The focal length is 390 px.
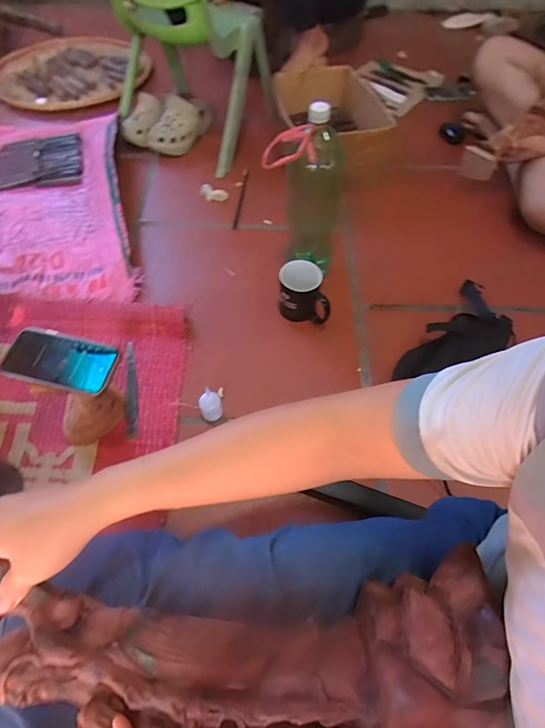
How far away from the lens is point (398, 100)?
1.228 metres

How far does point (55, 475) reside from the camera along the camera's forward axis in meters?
0.625

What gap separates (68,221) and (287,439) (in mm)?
868

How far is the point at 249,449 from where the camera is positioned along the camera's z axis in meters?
0.328

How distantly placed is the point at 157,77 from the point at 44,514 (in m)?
1.507

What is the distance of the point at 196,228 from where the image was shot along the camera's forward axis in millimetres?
922

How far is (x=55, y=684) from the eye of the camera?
12.58 inches

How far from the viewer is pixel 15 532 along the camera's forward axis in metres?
0.288

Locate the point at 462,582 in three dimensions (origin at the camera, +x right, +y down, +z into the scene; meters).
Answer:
(0.153, 0.176, 0.314)

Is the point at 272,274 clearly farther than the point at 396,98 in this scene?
No

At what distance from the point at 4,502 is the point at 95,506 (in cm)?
7.3

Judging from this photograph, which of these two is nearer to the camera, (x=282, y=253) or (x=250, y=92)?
(x=282, y=253)

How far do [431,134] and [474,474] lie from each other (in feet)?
4.074

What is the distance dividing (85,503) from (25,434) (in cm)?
45.9

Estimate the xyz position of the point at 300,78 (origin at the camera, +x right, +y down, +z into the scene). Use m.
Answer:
(0.076, -0.758, 1.033)

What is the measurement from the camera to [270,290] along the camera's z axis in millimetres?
855

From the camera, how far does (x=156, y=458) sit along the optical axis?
319 mm

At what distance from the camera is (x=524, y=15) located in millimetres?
1622

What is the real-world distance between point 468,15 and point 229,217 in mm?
1353

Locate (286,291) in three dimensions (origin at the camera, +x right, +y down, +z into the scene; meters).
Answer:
(0.027, -0.137, 0.736)

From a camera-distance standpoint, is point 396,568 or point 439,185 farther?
point 439,185

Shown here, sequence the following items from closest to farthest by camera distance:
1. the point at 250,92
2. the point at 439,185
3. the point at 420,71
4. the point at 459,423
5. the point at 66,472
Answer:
the point at 459,423
the point at 66,472
the point at 439,185
the point at 250,92
the point at 420,71

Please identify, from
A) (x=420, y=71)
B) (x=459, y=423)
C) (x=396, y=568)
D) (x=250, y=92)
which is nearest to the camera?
(x=459, y=423)
